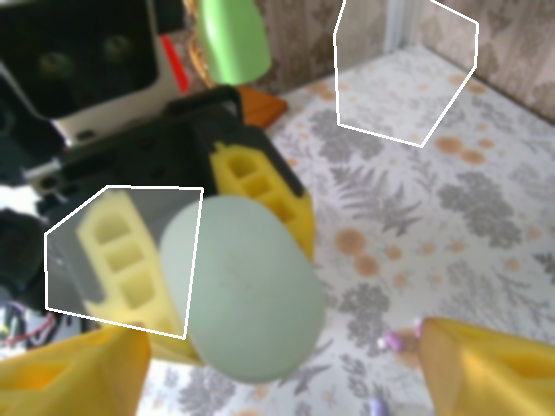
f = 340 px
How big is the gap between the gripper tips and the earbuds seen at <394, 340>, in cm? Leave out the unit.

30.9

